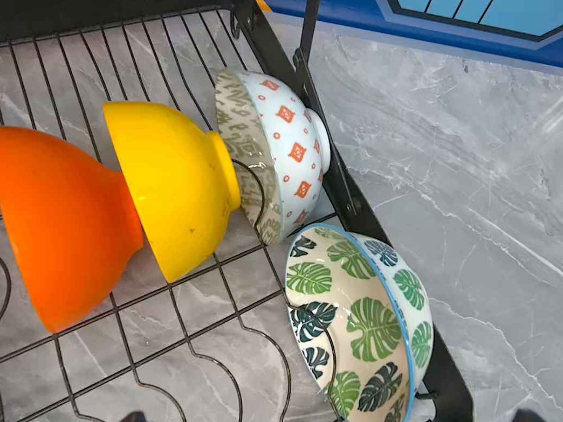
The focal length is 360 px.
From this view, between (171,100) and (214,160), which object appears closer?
(214,160)

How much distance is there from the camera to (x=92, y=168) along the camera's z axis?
22.3cm

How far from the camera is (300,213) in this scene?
0.236 metres

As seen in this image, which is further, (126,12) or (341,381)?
(126,12)

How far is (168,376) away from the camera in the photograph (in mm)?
264

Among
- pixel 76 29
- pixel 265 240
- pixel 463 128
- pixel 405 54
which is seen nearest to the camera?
pixel 265 240

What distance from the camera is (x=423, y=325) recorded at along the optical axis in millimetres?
182

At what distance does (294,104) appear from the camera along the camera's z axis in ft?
0.745

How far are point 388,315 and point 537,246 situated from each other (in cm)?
20.7

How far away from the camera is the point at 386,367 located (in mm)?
238

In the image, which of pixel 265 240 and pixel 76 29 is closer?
pixel 265 240

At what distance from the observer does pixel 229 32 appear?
0.407 meters

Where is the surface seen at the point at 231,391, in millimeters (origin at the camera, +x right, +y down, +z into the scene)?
(-34, 120, 262)

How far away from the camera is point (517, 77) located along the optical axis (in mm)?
427

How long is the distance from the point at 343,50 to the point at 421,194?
0.602ft

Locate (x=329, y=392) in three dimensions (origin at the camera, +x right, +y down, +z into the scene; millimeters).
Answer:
(34, 116, 242)

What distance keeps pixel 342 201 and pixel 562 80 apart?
0.386 metres

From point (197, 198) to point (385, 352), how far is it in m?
0.159

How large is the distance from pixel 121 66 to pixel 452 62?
365 mm

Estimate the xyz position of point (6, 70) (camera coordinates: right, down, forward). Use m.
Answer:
(-0.235, -0.113, 0.357)

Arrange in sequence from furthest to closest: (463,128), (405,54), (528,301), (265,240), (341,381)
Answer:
(405,54) → (463,128) → (528,301) → (265,240) → (341,381)

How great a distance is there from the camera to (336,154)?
0.261 meters

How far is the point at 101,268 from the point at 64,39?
0.852 ft
